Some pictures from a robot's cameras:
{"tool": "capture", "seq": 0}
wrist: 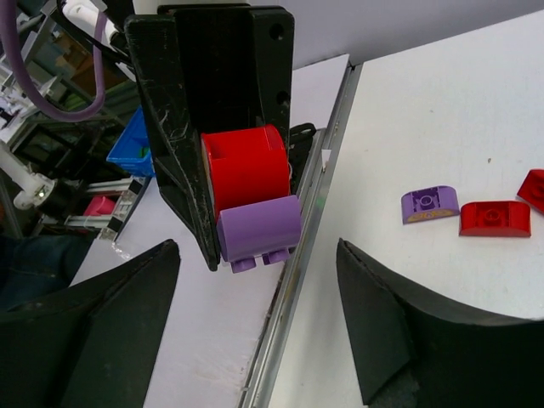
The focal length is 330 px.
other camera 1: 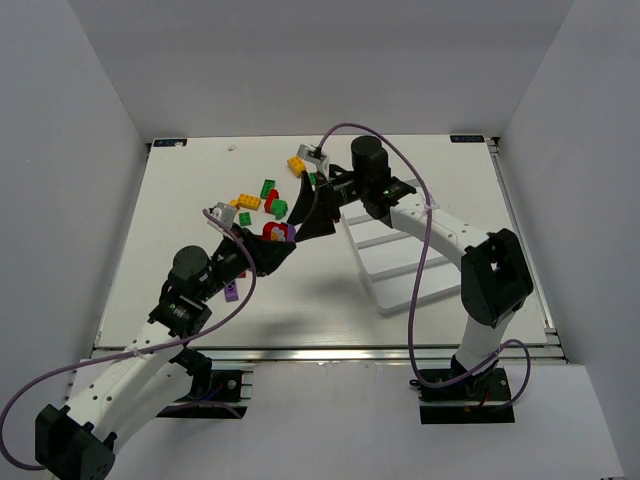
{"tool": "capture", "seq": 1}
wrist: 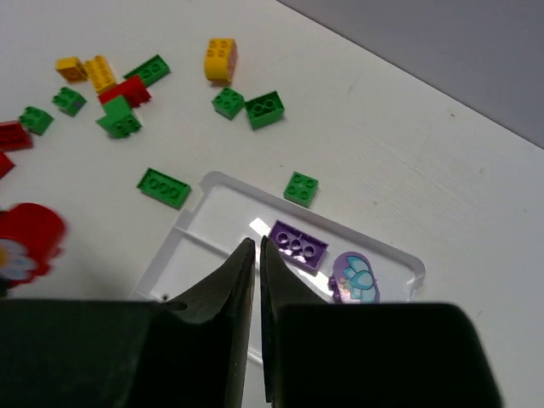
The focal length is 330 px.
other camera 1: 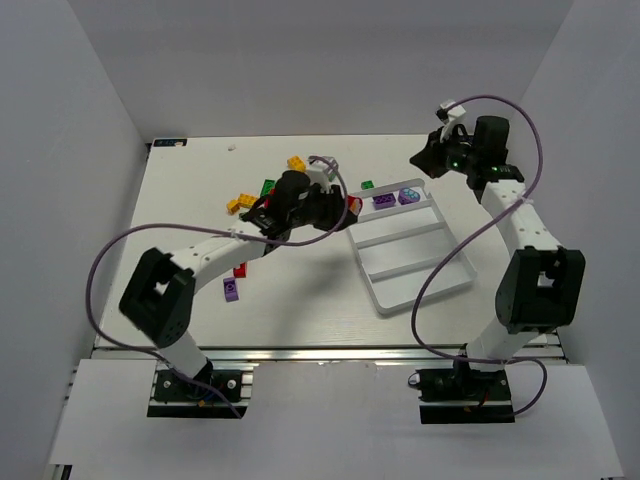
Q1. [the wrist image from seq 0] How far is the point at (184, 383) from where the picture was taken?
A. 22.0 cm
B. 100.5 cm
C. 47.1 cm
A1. C. 47.1 cm

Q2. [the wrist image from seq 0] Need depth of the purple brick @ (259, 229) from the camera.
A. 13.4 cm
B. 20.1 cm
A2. A. 13.4 cm

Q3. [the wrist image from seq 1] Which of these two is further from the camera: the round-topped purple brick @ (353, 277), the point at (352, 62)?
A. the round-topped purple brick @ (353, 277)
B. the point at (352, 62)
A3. B. the point at (352, 62)

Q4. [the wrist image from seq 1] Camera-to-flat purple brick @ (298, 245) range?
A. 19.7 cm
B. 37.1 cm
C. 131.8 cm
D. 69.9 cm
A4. B. 37.1 cm

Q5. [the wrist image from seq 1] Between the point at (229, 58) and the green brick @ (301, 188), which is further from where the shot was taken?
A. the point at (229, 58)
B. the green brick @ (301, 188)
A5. A. the point at (229, 58)

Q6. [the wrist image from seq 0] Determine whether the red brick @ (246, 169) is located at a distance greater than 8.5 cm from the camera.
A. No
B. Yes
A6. B. Yes

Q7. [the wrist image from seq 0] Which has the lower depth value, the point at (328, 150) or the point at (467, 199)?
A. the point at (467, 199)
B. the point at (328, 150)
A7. A. the point at (467, 199)

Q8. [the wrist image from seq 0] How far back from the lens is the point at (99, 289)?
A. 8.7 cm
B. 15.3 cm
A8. A. 8.7 cm

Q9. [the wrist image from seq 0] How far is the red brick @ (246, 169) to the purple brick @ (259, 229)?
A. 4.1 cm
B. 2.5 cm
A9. B. 2.5 cm

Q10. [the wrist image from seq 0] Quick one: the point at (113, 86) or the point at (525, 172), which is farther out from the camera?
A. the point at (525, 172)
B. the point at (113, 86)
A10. B. the point at (113, 86)

